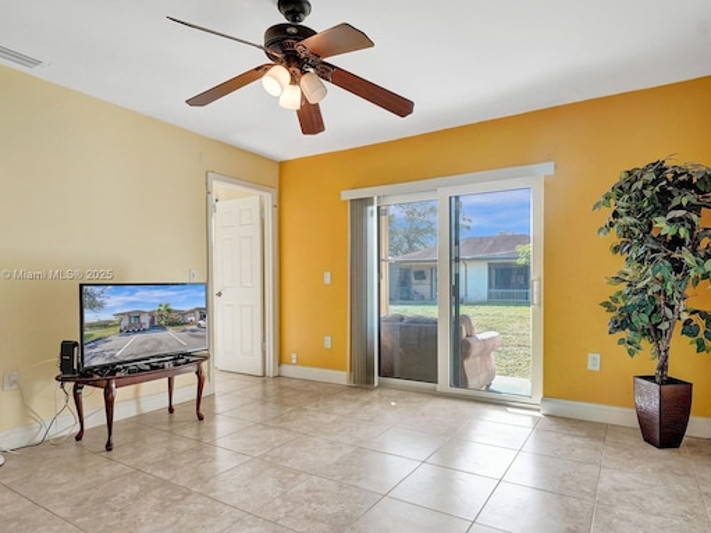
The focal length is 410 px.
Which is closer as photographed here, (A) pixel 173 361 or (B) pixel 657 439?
(B) pixel 657 439

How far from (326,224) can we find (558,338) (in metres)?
2.66

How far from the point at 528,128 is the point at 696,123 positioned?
116cm

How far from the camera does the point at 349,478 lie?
7.52ft

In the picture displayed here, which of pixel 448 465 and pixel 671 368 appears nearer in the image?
pixel 448 465

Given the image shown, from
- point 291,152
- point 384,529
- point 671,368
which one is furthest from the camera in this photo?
point 291,152

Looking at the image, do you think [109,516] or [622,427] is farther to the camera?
[622,427]

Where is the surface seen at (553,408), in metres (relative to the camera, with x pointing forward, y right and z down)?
(3.24, 1.63, 1.17)

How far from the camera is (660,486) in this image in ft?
6.79

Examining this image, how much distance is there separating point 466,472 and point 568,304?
5.47 ft

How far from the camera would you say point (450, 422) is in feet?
10.3

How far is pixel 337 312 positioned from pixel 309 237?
94 centimetres

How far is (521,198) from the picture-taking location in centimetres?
352

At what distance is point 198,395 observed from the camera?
11.0ft

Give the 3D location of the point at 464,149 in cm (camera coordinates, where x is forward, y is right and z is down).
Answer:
(378, 102, -109)

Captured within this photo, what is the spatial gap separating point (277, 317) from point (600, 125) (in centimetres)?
380

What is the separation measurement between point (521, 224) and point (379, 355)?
198 centimetres

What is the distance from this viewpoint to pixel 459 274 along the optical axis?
12.6 feet

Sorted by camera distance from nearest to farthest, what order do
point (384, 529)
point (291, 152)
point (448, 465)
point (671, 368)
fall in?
point (384, 529), point (448, 465), point (671, 368), point (291, 152)

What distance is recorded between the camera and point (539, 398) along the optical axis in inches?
132

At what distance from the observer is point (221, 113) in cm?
358

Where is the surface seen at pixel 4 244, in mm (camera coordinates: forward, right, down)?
(2879, -2329, -144)

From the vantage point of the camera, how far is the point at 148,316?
3.17 m
